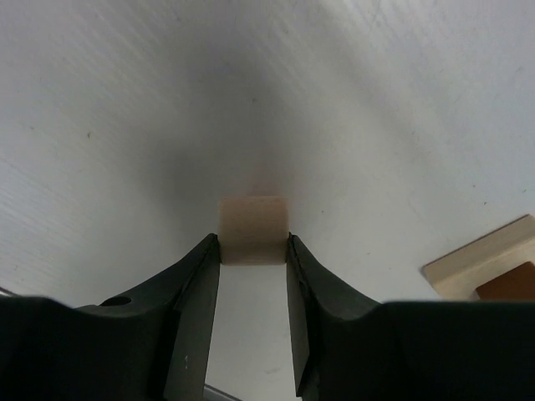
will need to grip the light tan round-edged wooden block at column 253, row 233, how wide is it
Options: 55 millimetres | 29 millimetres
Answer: 29 millimetres
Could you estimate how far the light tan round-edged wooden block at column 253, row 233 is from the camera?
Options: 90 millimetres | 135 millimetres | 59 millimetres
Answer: 135 millimetres
